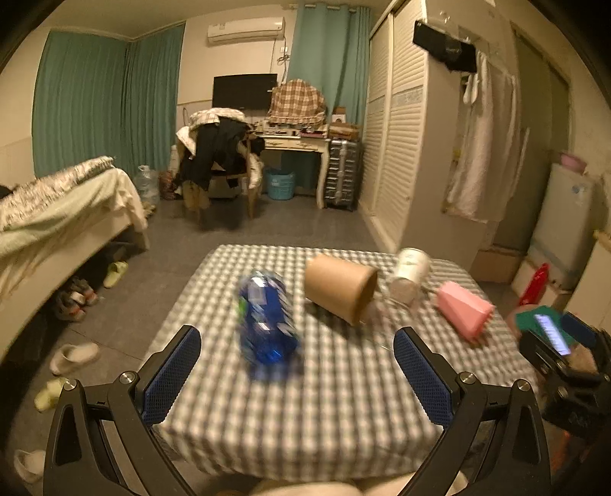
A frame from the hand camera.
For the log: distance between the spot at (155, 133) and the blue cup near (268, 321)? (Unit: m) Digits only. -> 3.391
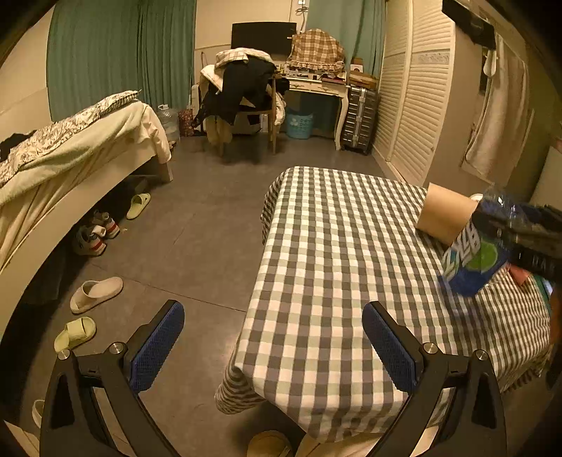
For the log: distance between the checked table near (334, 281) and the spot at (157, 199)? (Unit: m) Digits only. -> 1.336
